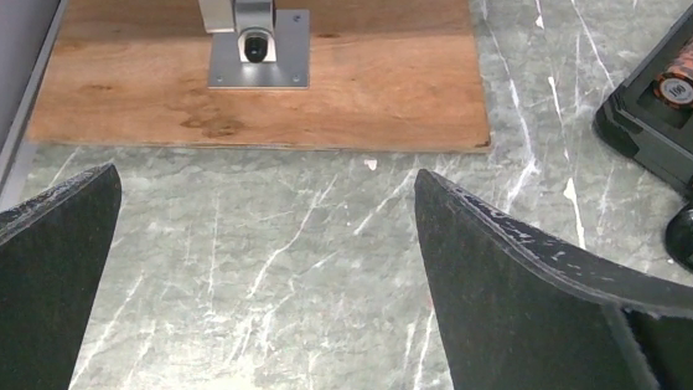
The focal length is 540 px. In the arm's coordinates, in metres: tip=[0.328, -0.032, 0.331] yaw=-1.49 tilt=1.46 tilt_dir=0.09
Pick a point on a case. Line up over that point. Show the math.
Case: pixel (647, 129)
Spot straight below the gripper: (285, 362)
Error right in the picture ≈ 0.305 m
Error up in the picture ≈ 0.173 m
Picture right, in the arm's axes = (cos(yaw), sin(yaw)) = (cos(-1.49), sin(-1.49)) = (0.081, -0.997)
Picture up, in the arm's axes = (-sin(yaw), cos(yaw)) = (0.997, 0.081)
Move = error right * picture right + error up * picture up = 0.305 * (0.081, -0.997) + 0.173 * (0.997, 0.081) = (0.197, -0.290) m
New position = tip + move = (0.328, -0.032) + (0.197, -0.290) = (0.525, -0.322) m
Distance to move = sqrt(0.197^2 + (-0.290)^2) = 0.351 m
Lined up already (within 0.02 m)? 0.351 >= 0.02, so no
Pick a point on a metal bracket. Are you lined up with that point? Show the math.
Metal bracket: pixel (259, 34)
Spot straight below the gripper: (285, 362)
Error right in the picture ≈ -0.026 m
Error up in the picture ≈ 0.271 m
Picture right, in the arm's axes = (cos(yaw), sin(yaw)) = (cos(-1.49), sin(-1.49)) = (0.081, -0.997)
Picture up, in the arm's axes = (-sin(yaw), cos(yaw)) = (0.997, 0.081)
Move = error right * picture right + error up * picture up = -0.026 * (0.081, -0.997) + 0.271 * (0.997, 0.081) = (0.268, 0.048) m
New position = tip + move = (0.328, -0.032) + (0.268, 0.048) = (0.596, 0.016) m
Distance to move = sqrt(0.268^2 + 0.048^2) = 0.272 m
Lined up (within 0.02 m)? 0.272 >= 0.02, so no
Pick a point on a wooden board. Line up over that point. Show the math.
Wooden board: pixel (391, 98)
Spot straight below the gripper: (285, 362)
Error right in the picture ≈ 0.099 m
Error up in the picture ≈ 0.232 m
Picture right, in the arm's axes = (cos(yaw), sin(yaw)) = (cos(-1.49), sin(-1.49)) = (0.081, -0.997)
Picture up, in the arm's axes = (-sin(yaw), cos(yaw)) = (0.997, 0.081)
Move = error right * picture right + error up * picture up = 0.099 * (0.081, -0.997) + 0.232 * (0.997, 0.081) = (0.239, -0.080) m
New position = tip + move = (0.328, -0.032) + (0.239, -0.080) = (0.567, -0.112) m
Distance to move = sqrt(0.239^2 + (-0.080)^2) = 0.252 m
Lined up already (within 0.02 m)? 0.252 >= 0.02, so no
